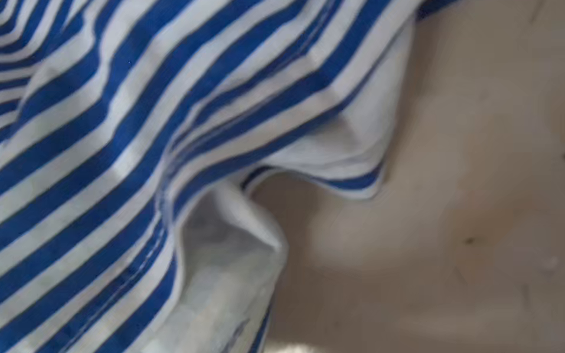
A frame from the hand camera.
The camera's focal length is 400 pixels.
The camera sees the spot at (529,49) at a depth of 8.8 cm.
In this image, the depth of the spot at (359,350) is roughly 10.6 cm.
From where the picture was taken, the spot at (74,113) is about 9.5 cm away.
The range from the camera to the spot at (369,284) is 10.4 cm.
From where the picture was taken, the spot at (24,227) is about 9.0 cm away.
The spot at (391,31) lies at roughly 8.3 cm from the camera.
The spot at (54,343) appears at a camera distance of 8.9 cm.
